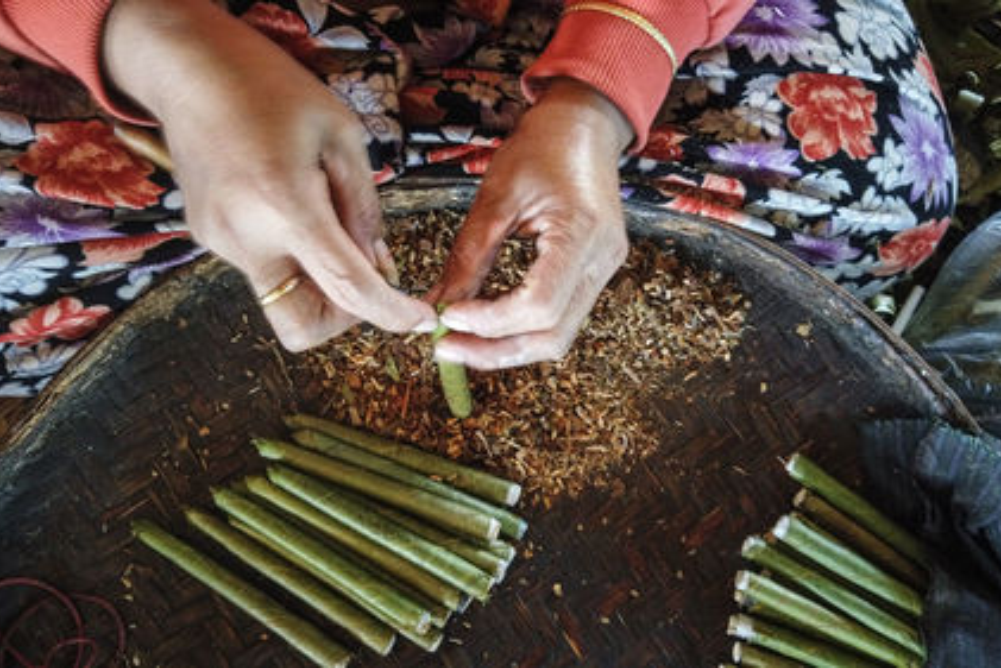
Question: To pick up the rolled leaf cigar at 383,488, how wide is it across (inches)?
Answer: ~0.4 inches

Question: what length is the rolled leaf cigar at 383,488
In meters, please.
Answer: ~0.124 meters

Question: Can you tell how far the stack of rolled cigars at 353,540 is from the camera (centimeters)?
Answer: ~61.1 centimeters

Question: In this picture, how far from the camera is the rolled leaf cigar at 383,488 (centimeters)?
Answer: ~61.4 centimeters

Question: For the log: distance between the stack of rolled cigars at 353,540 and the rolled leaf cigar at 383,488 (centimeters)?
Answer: ~2.9 centimeters

